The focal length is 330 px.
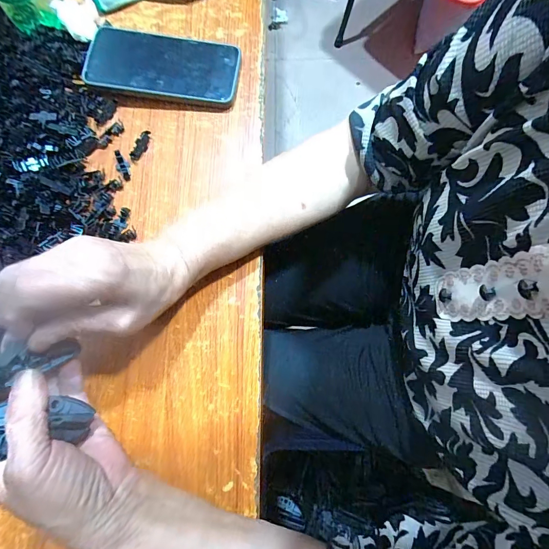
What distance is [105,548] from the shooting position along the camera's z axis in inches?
8.58

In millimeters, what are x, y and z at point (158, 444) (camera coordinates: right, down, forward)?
(-103, 150, 294)

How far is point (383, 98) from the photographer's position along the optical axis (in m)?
0.291

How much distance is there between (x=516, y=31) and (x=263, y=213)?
204mm

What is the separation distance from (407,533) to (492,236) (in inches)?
9.36

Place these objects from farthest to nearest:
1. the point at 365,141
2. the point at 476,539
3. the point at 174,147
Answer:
the point at 174,147 > the point at 365,141 > the point at 476,539

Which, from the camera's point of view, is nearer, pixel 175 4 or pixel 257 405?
pixel 257 405

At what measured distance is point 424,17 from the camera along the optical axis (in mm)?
1081

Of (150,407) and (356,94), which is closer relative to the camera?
(150,407)

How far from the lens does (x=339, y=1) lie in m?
1.268

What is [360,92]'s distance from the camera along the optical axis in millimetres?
1145

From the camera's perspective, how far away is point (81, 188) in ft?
1.132

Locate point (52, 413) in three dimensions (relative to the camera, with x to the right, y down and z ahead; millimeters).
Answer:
(-164, 103, 247)

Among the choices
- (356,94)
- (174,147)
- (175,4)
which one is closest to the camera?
(174,147)

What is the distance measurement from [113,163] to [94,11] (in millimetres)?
195

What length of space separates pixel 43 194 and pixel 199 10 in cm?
29.0

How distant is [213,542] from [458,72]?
0.363m

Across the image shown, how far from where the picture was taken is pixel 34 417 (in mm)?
221

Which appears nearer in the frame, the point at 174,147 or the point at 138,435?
the point at 138,435

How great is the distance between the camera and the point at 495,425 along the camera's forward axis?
0.726 ft

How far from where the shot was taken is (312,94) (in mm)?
1144

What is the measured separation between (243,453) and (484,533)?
183 millimetres

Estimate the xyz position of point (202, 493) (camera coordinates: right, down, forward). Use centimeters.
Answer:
(-6.1, 18.5, 28.3)
